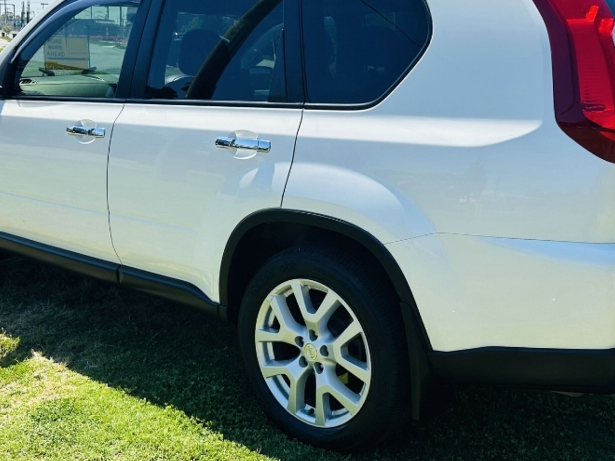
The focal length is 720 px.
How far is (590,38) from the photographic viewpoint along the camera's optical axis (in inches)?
84.9

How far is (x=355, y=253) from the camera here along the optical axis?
8.91 feet

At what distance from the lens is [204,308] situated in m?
3.24

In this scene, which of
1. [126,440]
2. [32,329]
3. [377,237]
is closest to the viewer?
[377,237]

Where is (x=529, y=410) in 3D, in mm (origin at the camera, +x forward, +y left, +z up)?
(3204, -991, -801)

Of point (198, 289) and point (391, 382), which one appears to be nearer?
point (391, 382)

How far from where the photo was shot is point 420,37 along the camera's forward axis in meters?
2.47

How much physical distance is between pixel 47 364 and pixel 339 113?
6.85ft

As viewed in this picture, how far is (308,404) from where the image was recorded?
303 cm

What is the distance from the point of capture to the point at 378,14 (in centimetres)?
262

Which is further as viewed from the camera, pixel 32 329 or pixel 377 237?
pixel 32 329

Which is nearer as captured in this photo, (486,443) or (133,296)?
(486,443)

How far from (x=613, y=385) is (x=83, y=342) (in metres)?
2.75

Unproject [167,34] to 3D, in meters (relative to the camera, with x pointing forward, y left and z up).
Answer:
(3.38, 0.66, 0.93)

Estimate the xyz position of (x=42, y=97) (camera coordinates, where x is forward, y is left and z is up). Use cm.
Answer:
(390, 143, 72)

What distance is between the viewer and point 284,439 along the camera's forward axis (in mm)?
3007

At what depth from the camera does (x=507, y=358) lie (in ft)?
7.85

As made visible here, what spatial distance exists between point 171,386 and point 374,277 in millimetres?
1325

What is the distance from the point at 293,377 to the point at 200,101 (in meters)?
1.25

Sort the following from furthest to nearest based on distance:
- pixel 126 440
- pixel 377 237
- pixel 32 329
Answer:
pixel 32 329, pixel 126 440, pixel 377 237

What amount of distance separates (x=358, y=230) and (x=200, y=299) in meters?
0.99

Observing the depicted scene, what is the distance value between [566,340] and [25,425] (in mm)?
2245

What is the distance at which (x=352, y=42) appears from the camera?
269 cm
